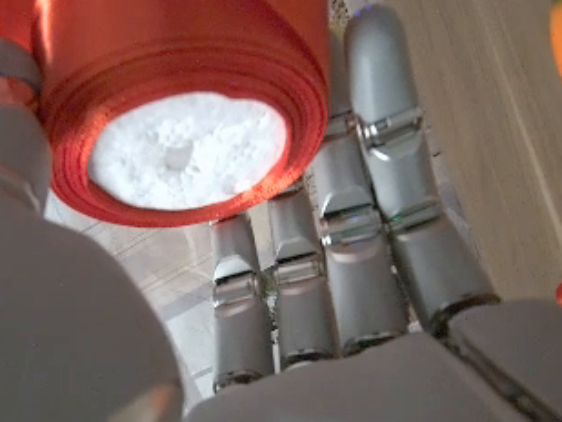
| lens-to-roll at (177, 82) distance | 8.4 cm |
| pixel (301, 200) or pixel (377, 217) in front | pixel (377, 217) |
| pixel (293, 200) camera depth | 13.9 cm |
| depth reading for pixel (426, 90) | 57.8 cm |
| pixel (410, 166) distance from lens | 11.2 cm |
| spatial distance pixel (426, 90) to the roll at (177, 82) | 54.4 cm |
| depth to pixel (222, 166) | 11.0 cm |
